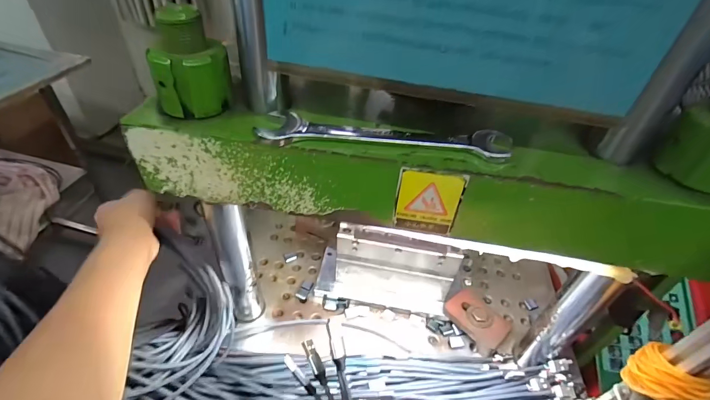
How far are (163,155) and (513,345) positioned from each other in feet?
1.46

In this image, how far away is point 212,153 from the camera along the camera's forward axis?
25.2 centimetres

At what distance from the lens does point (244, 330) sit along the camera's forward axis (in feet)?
1.49

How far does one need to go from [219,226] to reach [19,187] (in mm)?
1217

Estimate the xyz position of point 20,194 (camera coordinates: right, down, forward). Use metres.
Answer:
(-1.048, -0.018, 1.126)

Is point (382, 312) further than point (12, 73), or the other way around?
point (12, 73)

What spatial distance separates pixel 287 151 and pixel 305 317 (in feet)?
0.97

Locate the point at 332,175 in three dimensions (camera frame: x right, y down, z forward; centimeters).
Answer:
(-1.5, -1.7, 24.9)

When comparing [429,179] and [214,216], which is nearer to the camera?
[429,179]

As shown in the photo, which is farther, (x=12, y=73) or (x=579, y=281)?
(x=12, y=73)

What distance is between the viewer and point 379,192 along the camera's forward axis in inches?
9.96

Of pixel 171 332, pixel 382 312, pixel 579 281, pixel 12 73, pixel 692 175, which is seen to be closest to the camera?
pixel 692 175

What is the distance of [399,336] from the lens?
1.501 ft

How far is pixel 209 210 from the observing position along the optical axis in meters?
0.34

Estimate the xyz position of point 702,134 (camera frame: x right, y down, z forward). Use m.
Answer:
(0.210, -0.040, 0.217)

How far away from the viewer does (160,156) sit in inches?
10.36

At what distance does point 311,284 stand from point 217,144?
300mm

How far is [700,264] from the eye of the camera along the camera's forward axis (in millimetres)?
266

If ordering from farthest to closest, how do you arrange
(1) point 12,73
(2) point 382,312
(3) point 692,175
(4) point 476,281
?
(1) point 12,73
(4) point 476,281
(2) point 382,312
(3) point 692,175

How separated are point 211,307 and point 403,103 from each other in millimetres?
298

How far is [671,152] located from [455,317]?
0.29 meters

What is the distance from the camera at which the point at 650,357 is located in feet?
0.93
